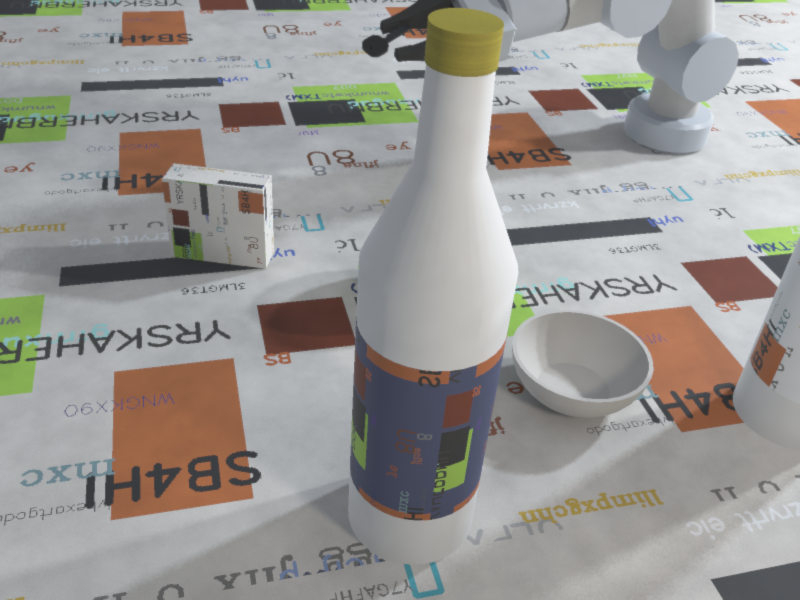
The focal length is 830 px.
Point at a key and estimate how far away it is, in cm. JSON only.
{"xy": [380, 44], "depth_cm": 73.8}
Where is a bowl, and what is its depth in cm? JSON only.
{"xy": [581, 362], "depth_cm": 62.2}
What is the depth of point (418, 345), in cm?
38.0
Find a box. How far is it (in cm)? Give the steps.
Location: (219, 215)
Opposite edges: (166, 209), (272, 222)
Size in the image = √((272 - 166)² + (222 - 209)²) = 107 px
Real size ≈ 8.5 cm
Depth = focal length · real size / size in the image = 830 · 8.5 / 107 = 65.9 cm
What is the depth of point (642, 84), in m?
1.077
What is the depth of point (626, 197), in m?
0.837
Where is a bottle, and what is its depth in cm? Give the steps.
Location: (433, 312)
Opposite edges: (358, 282), (514, 289)
Size in the image = √((514 - 358)² + (289 - 282)²) = 156 px
Real size ≈ 7.2 cm
Depth = focal length · real size / size in the image = 830 · 7.2 / 156 = 38.3 cm
